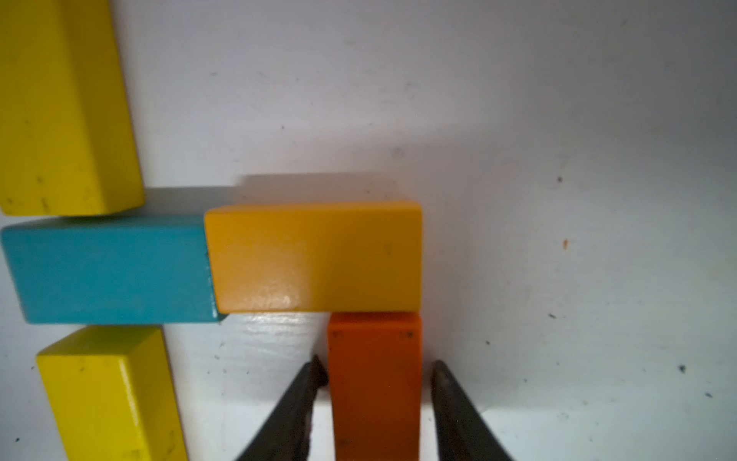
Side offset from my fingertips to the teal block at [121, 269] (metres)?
left: 0.071
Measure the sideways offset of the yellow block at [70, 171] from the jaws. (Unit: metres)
left: 0.079
